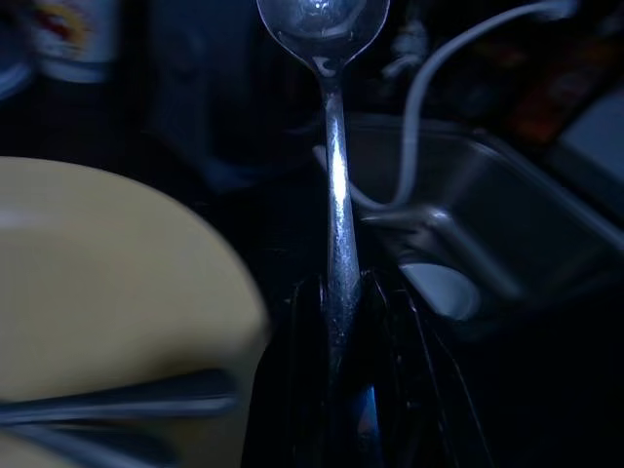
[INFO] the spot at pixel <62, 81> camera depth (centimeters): 38.2
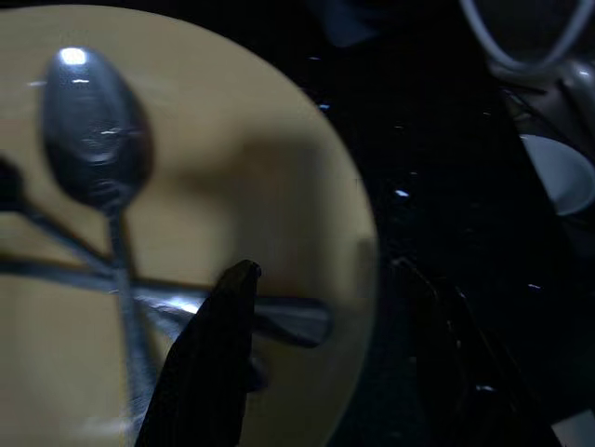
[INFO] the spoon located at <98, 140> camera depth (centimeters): 15.5
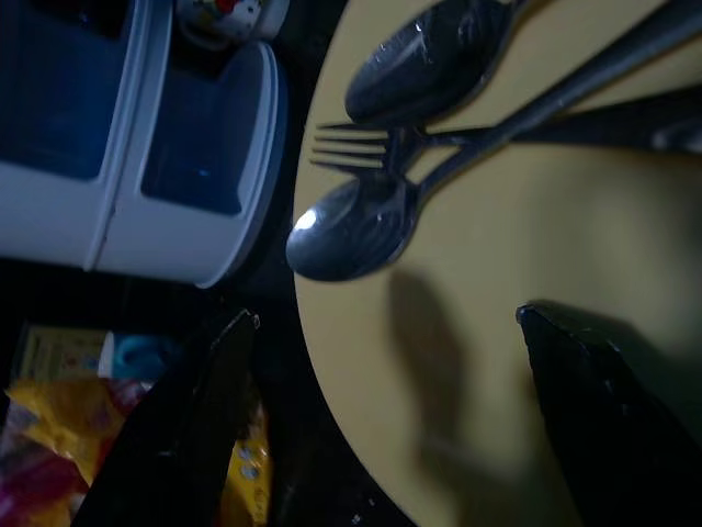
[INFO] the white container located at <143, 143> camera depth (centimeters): 28.9
